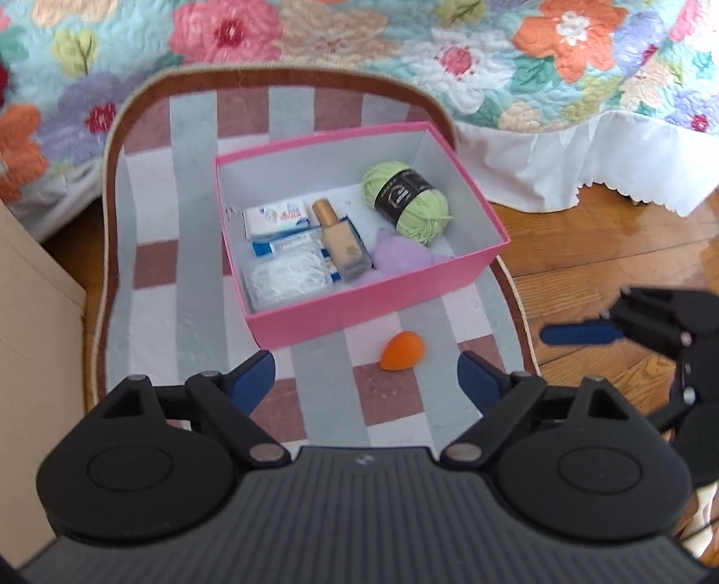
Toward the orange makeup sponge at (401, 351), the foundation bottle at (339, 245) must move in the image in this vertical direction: down.
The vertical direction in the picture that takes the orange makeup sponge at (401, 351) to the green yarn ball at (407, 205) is up.
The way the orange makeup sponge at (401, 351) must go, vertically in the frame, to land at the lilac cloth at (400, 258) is up.
